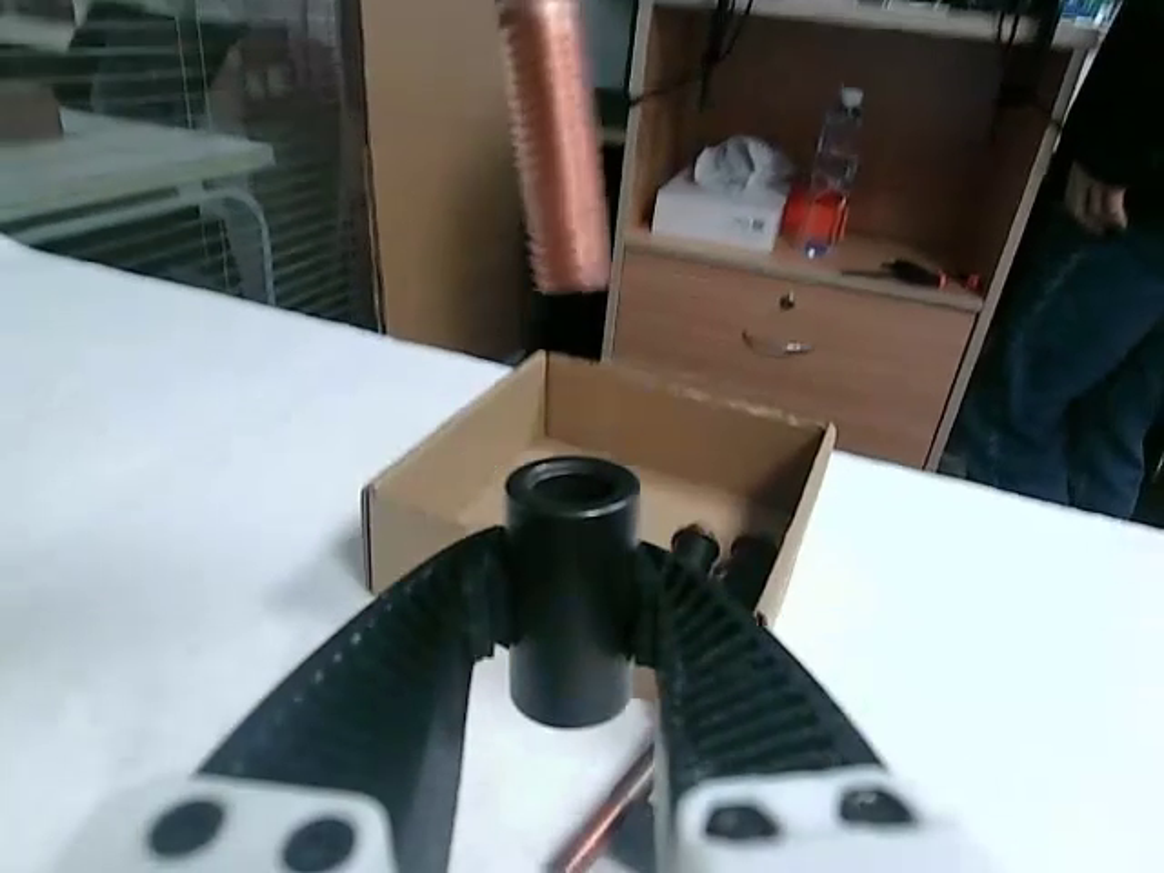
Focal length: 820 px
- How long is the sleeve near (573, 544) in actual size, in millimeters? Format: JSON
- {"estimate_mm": 44}
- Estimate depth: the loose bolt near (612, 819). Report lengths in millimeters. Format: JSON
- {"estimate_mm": 236}
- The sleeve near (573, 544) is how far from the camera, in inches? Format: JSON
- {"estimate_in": 5}
